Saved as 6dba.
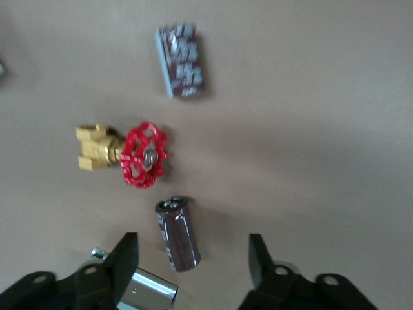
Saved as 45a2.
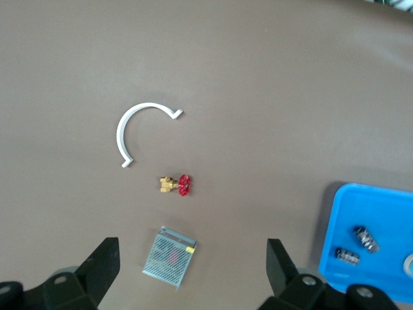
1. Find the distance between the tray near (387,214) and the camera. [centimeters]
60.5
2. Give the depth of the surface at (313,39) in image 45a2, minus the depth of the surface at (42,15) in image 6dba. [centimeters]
38.0
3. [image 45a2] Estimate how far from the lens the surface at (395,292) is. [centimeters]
62.1
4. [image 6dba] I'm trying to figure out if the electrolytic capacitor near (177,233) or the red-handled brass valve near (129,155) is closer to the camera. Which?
red-handled brass valve
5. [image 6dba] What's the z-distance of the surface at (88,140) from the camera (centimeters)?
19.9
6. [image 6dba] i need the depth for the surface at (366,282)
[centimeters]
24.1
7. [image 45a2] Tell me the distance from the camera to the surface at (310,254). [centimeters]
63.1
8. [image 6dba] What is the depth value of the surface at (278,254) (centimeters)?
24.1
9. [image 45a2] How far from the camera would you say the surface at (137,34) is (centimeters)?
60.4
